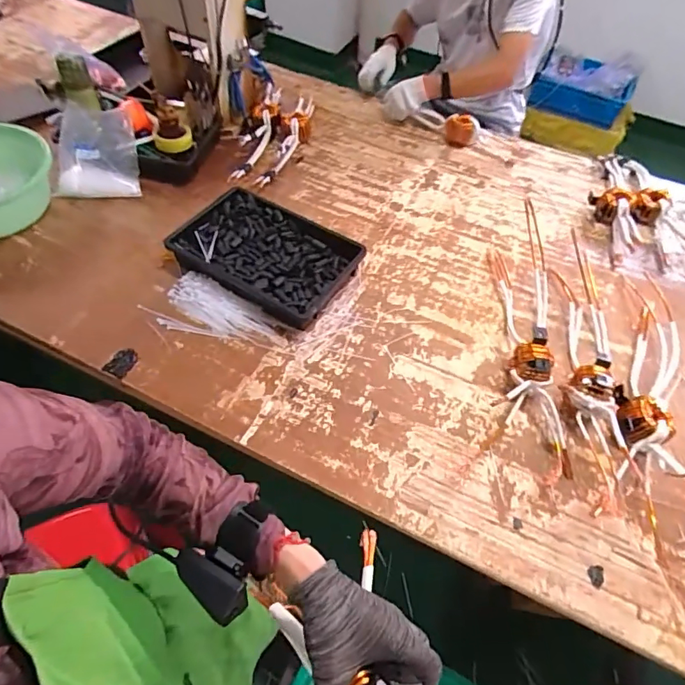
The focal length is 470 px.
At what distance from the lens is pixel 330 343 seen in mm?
937

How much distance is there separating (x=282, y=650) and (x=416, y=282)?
997 millimetres

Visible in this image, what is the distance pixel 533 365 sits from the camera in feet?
2.773

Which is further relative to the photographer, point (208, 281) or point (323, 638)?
point (208, 281)

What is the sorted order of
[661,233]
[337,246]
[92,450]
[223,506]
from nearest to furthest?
[92,450] → [223,506] → [337,246] → [661,233]

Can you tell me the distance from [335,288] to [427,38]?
1.194m

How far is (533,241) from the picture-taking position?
1146 millimetres

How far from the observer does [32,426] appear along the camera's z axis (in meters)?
0.302

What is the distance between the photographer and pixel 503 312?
3.333 ft

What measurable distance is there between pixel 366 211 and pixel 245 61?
54.0 centimetres

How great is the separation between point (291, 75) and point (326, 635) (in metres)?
1.627

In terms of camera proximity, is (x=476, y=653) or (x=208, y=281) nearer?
(x=208, y=281)

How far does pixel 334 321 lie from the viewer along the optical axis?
969 mm

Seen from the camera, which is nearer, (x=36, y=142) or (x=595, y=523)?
(x=595, y=523)

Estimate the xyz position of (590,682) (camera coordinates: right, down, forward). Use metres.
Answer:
(0.599, 0.821, 1.137)

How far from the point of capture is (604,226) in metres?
1.185

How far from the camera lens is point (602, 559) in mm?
725

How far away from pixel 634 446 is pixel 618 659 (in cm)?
70.9

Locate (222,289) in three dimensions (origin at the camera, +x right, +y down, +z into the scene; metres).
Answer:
(-0.249, -0.111, 0.977)

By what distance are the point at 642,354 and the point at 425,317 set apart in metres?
0.439

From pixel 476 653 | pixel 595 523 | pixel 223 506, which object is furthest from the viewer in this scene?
pixel 476 653

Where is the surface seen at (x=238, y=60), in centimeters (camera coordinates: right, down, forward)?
(-27.6, -75.0, 125.0)

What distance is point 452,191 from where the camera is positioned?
125.8 centimetres
